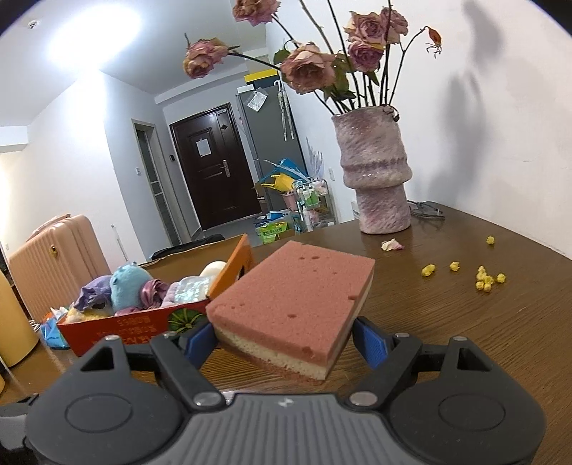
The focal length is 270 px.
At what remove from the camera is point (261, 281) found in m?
0.143

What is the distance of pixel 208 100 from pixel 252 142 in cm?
209.3

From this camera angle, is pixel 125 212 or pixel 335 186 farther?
pixel 125 212

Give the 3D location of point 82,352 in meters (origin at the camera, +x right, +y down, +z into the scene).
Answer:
(-0.340, 0.157, 0.326)

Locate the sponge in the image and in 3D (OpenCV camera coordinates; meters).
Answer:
[293,304], at (0.003, 0.022, 0.126)

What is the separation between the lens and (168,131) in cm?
403.6

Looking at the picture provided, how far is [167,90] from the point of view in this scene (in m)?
3.511

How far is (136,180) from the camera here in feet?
8.894

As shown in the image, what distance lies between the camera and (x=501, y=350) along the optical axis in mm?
168

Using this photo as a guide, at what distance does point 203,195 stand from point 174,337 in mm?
4808

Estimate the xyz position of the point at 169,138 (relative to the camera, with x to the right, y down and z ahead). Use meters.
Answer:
(-2.078, -2.114, 4.037)

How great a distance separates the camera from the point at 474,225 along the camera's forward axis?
1.328ft

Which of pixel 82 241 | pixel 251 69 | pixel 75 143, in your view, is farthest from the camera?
pixel 251 69

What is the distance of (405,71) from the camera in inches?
19.36

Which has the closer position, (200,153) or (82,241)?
(82,241)

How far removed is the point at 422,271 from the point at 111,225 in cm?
298.8

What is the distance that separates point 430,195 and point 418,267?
1.240ft

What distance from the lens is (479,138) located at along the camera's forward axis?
0.360 metres
